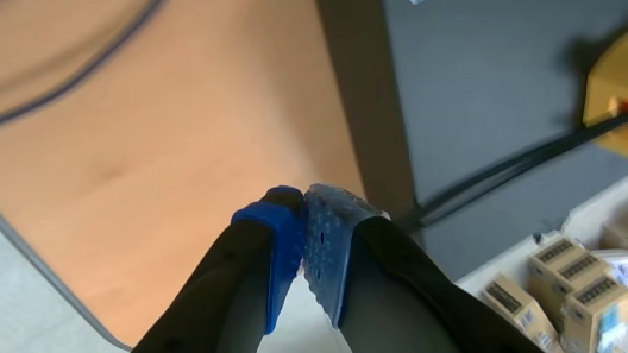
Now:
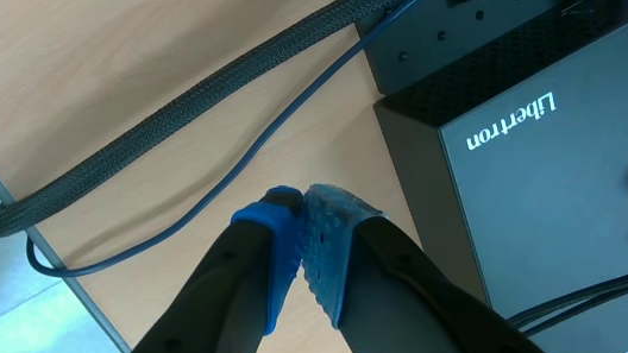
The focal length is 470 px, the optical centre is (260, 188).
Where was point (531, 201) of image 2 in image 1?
[466, 70]
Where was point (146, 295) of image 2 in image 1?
[36, 172]
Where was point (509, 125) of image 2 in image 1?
out of view
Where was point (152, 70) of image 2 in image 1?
out of view
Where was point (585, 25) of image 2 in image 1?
out of view
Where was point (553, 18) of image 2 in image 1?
out of view
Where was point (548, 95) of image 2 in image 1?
out of view
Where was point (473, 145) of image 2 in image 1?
out of view
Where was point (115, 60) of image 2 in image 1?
out of view
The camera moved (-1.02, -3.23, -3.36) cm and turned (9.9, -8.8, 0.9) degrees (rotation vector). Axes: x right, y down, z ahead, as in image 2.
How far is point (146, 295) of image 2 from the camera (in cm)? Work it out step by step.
Match in image 1: (36, 172)
Lens distortion: small
Corrected for the turn = (36, 172) rotated by (-9.9, 8.8, -0.9) degrees = (118, 255)
Shift in y = 255 - 295 = -40 px
Pixels from centre = 255 - 188 = 67 px
Depth = (focal length · move down - pixels from centre · move ahead) / shift = (470 · (-3.23) - 67 · (-3.36)) / (-40) = (-1518.1 - (-225.12)) / (-40) = -1292.98 / (-40) = 32.3 cm
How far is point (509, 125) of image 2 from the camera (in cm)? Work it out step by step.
Match in image 1: out of view, so can't triangulate
Estimated depth ≈ 26.1 cm
